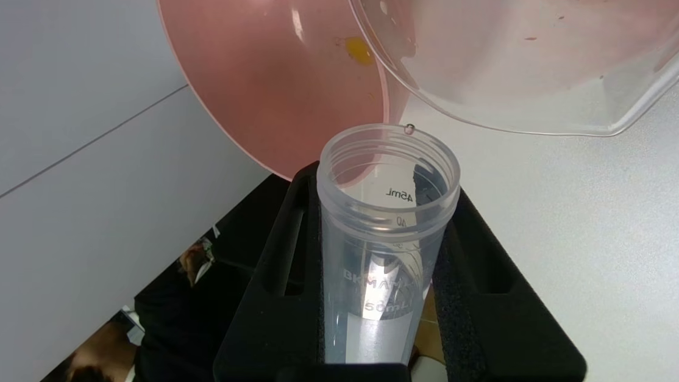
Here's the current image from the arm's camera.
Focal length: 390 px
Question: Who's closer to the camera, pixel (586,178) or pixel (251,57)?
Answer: Pixel (586,178).

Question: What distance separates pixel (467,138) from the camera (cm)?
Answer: 24.8cm.

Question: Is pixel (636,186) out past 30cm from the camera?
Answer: No.

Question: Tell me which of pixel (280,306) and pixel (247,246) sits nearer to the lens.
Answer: Pixel (280,306).

